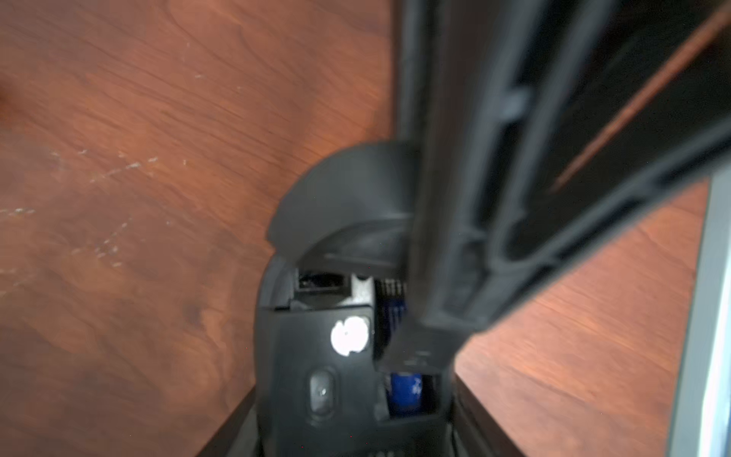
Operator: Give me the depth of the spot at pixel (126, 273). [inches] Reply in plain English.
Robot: The distance between the lens and the spot at pixel (126, 273) is 3.8 in.
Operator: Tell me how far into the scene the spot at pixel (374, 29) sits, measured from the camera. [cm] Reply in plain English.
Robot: The spot at pixel (374, 29) appears at a camera distance of 12.6 cm.
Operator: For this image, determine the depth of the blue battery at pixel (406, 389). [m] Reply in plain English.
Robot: From where the picture was taken, the blue battery at pixel (406, 389) is about 0.069 m away.
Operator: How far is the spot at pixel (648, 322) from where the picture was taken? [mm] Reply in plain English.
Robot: The camera is separated from the spot at pixel (648, 322) by 122 mm.
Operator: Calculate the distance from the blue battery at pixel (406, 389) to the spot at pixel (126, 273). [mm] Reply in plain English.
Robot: The direct distance between the blue battery at pixel (406, 389) and the spot at pixel (126, 273) works out to 109 mm.
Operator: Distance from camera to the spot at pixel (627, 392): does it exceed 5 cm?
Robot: yes
